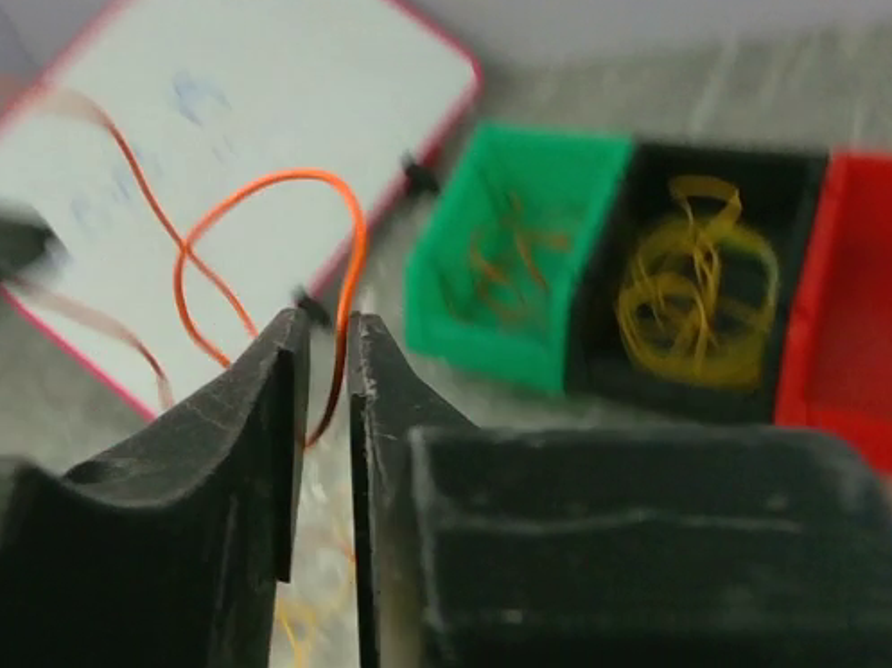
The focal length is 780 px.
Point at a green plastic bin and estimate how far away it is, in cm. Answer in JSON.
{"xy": [521, 210], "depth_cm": 62.9}
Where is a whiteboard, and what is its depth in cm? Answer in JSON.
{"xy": [262, 69], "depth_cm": 68.9}
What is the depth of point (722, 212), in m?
0.532
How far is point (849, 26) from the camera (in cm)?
63.7
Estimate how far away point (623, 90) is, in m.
0.692
